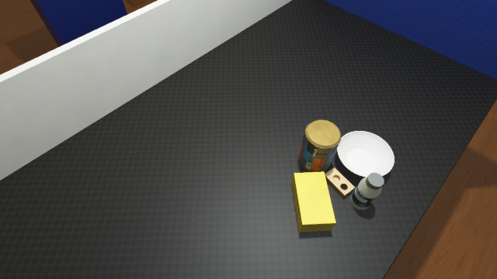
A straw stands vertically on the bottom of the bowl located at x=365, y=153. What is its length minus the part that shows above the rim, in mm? 31
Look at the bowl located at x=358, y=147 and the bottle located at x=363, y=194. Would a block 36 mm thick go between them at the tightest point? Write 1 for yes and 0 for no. 0
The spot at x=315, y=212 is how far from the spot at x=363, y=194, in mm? 101
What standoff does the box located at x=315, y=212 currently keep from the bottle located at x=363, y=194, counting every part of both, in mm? 55
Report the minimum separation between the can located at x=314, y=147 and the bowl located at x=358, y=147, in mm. 9
